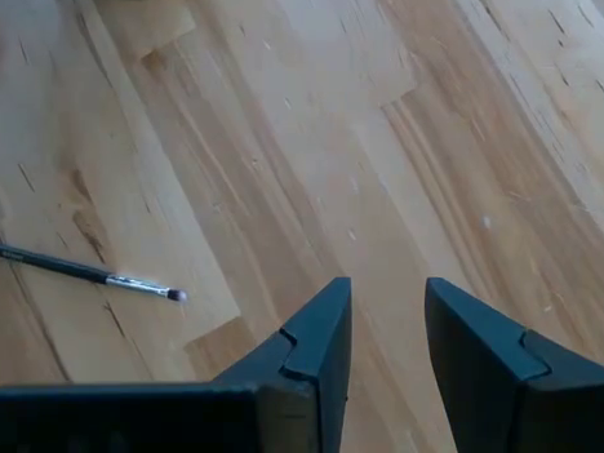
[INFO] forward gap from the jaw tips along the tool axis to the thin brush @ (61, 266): 9 cm.
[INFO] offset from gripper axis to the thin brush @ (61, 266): 16 cm to the left and 4 cm down.
